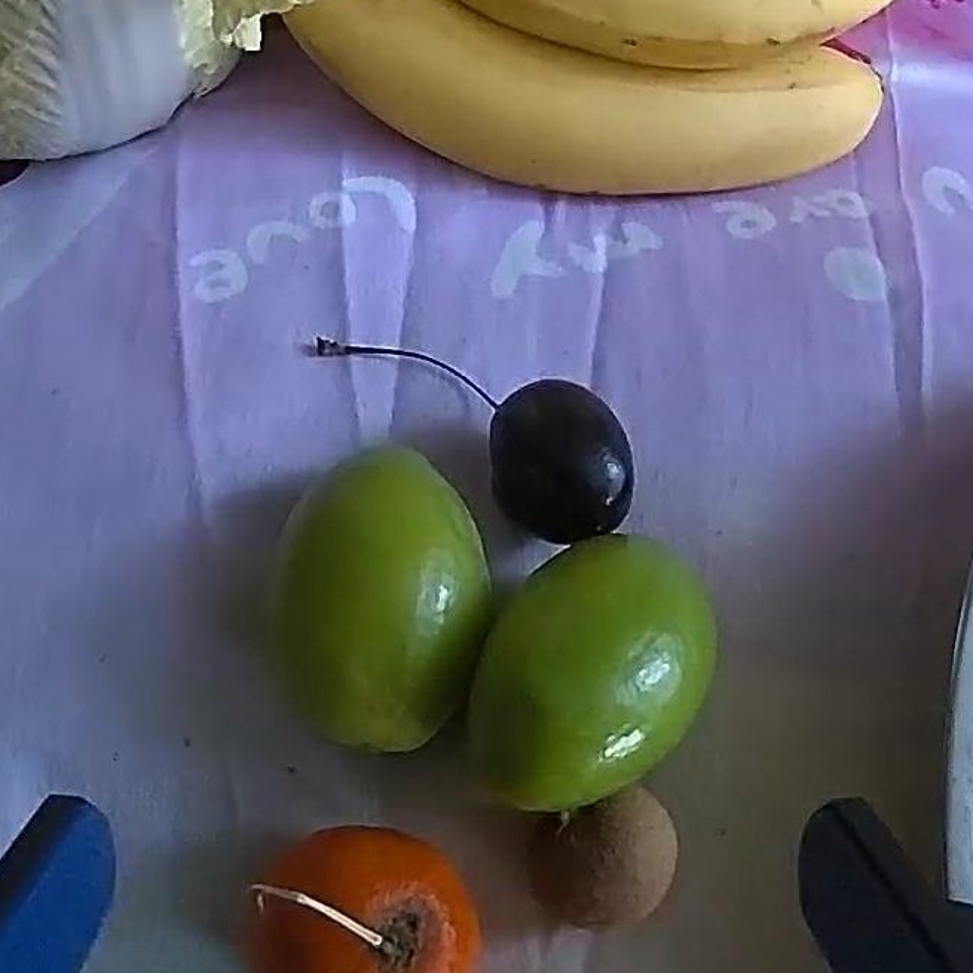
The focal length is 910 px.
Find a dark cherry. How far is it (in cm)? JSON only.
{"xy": [560, 459], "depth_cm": 15.9}
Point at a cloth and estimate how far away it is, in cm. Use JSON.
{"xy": [186, 251], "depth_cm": 19.3}
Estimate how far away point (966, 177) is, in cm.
22.2
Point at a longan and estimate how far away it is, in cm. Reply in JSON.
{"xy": [605, 856], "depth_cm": 13.9}
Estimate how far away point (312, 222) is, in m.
0.197
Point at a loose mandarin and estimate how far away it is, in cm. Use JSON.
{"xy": [364, 938], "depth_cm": 12.0}
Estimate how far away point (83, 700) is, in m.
0.159
